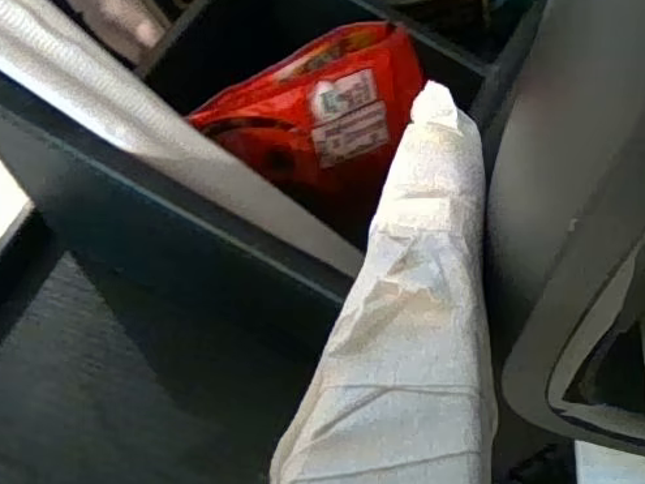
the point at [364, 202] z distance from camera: 10.0 inches
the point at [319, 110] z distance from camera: 8.9 inches
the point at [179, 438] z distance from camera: 9.3 inches
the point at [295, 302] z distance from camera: 8.0 inches
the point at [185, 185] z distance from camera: 7.7 inches
